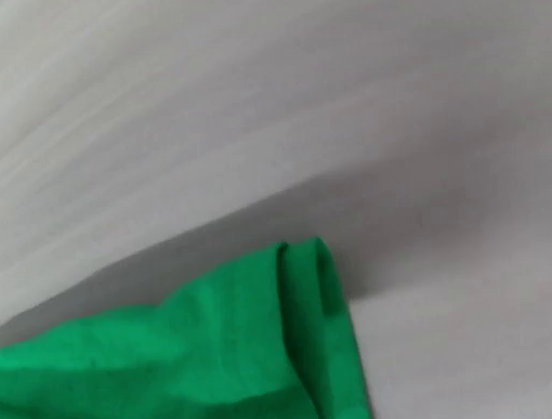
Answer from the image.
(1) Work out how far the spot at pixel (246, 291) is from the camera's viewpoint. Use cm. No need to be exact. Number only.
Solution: 15
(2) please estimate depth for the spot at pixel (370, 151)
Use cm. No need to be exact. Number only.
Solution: 13
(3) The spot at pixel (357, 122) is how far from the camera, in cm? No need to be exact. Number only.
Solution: 14
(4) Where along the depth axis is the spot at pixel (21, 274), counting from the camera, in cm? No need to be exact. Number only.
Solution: 20
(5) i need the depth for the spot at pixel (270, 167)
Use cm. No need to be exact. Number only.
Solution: 15
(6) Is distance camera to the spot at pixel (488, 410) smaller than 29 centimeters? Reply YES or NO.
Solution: YES.
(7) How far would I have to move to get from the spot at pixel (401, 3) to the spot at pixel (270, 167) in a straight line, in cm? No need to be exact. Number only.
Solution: 7
